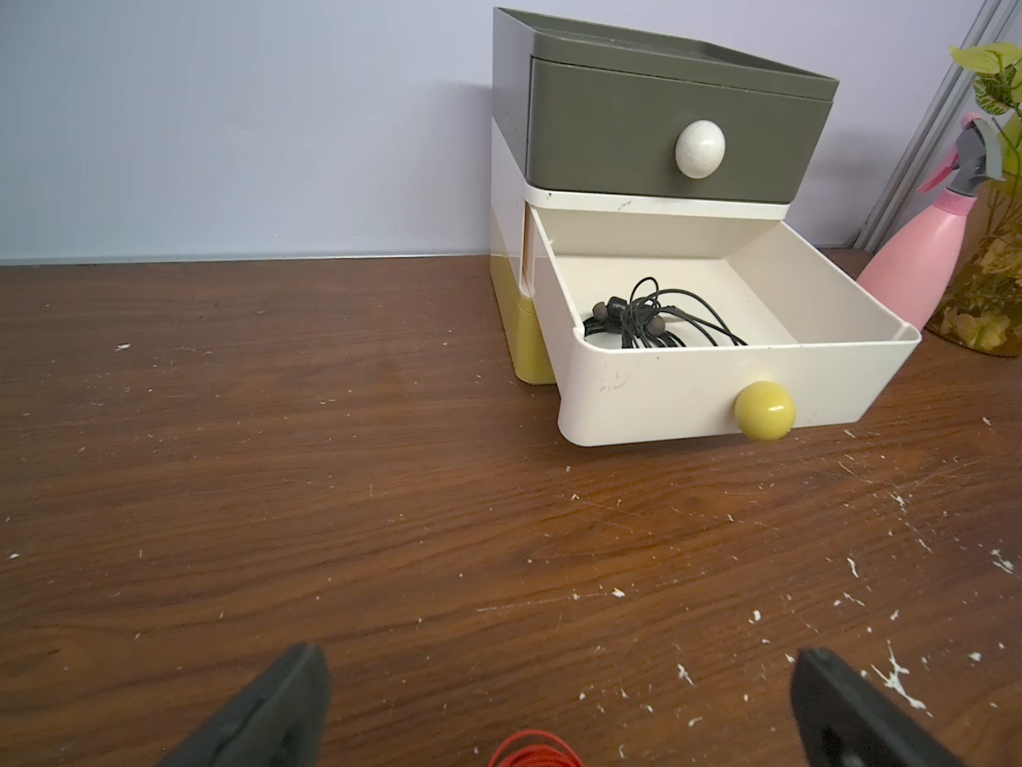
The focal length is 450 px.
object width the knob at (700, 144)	3 centimetres
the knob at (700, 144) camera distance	27 centimetres
